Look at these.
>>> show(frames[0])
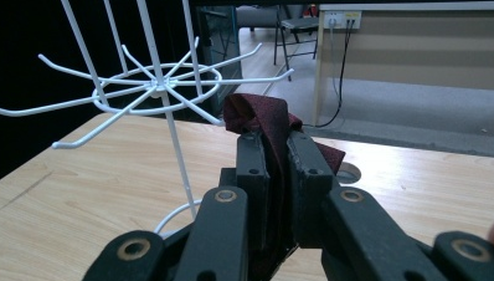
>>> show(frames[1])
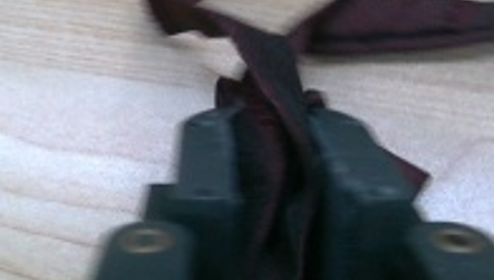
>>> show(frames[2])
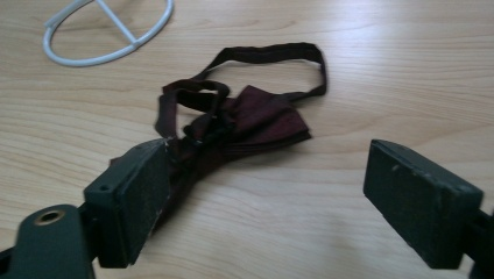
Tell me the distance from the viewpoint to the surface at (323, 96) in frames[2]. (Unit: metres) Approximately 0.174 m.
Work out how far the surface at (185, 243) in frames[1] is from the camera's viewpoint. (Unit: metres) I'd estimate 0.068 m.
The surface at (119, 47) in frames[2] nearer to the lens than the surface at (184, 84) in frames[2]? Nope
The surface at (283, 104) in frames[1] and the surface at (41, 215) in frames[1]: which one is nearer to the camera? The surface at (283, 104) in frames[1] sits closer.
